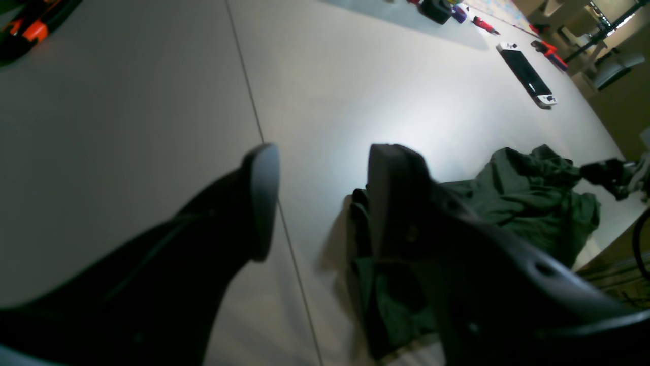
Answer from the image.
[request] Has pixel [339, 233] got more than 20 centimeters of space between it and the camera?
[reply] Yes.
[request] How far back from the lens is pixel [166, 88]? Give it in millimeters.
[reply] 275 millimeters.
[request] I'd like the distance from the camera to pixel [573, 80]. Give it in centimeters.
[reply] 109.8 centimeters.
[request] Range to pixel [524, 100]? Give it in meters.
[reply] 0.723 meters.
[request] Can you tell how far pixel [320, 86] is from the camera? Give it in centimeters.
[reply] 38.1 centimeters.
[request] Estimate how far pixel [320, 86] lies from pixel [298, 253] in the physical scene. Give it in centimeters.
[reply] 23.3 centimeters.
